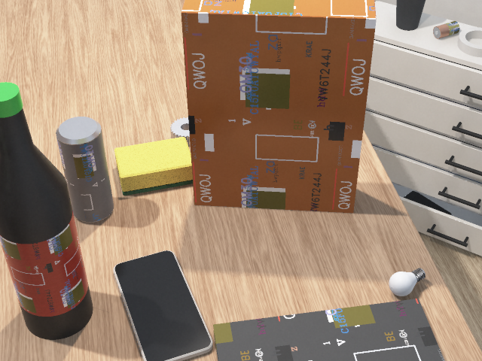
At what distance from the camera does the phone located at (x=162, y=308) appear?
Answer: About 0.858 metres.
At what distance from the camera does the point at (x=65, y=232) appear?
Answer: About 0.757 metres.
At what distance from the camera does the can located at (x=85, y=168) appear?
Answer: About 0.912 metres.
At what distance from the camera does the bulb located at (x=405, y=281) appear?
Answer: About 0.861 metres.
At what distance from the camera does the bottle located at (x=39, y=230) appear?
Answer: About 0.731 metres.
At what distance from the camera does the point at (x=465, y=21) appear?
Answer: About 3.203 metres.
How far does the point at (x=418, y=125) lie from the point of view of this shot?
Answer: About 2.113 metres.
How far does the camera sit from the point at (x=28, y=349)?
Answer: About 0.828 metres.
